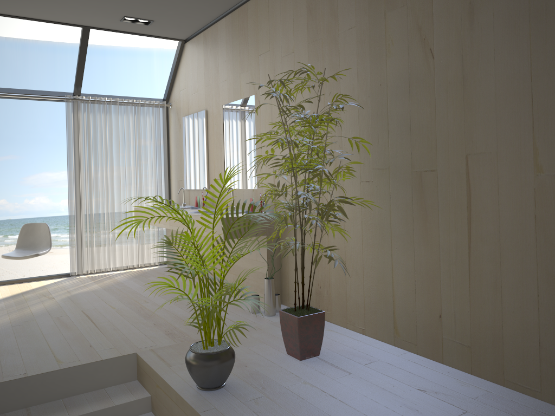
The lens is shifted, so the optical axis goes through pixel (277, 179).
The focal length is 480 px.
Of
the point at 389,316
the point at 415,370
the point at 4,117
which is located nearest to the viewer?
the point at 415,370

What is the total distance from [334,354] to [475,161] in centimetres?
139

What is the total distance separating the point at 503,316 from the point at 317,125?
135 cm

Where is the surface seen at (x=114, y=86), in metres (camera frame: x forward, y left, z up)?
(15.46, 5.25, 2.99)

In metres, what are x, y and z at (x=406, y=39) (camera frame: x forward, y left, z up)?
(2.87, -0.77, 0.83)

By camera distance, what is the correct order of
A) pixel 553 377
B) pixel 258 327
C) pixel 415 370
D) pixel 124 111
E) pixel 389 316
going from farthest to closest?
pixel 124 111 → pixel 258 327 → pixel 389 316 → pixel 415 370 → pixel 553 377

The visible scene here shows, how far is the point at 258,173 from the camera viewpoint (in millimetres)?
4359

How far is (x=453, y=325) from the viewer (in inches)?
104

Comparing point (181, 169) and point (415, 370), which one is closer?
point (415, 370)

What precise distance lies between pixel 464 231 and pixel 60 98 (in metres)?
4.65

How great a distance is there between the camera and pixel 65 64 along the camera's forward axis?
14958 millimetres

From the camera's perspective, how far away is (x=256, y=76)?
435cm

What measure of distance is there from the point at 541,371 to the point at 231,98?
11.4 ft

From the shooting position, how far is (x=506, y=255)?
7.75ft

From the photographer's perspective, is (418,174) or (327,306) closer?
(418,174)

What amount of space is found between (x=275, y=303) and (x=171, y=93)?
3.39 meters

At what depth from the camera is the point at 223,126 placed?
194 inches

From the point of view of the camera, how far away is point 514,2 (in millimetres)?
2301

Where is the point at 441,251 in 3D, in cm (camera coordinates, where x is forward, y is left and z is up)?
(268, -92, -41)

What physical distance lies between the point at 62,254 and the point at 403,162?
14269 mm

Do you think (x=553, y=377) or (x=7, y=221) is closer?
(x=553, y=377)

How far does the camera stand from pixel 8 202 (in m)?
14.2

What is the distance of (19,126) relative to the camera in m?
14.4
